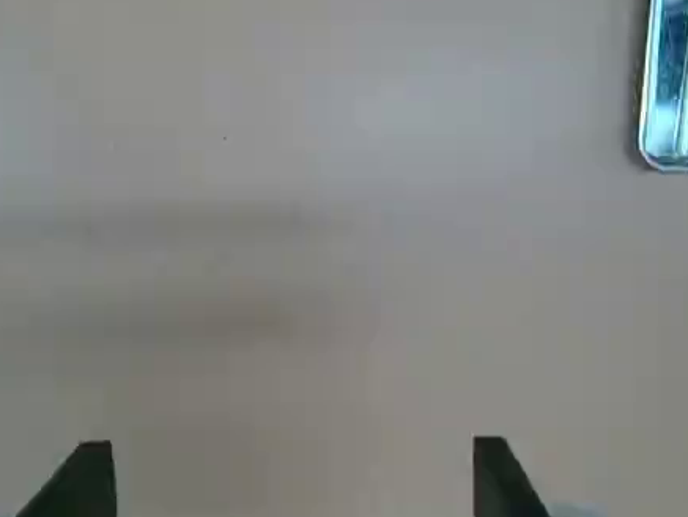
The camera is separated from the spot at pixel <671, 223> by 564 millimetres.
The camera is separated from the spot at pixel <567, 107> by 546 millimetres.
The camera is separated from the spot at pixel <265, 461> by 602 millimetres.
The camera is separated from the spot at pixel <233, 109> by 544 millimetres.
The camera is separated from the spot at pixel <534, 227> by 564 millimetres.
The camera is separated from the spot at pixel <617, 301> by 577 millimetres.
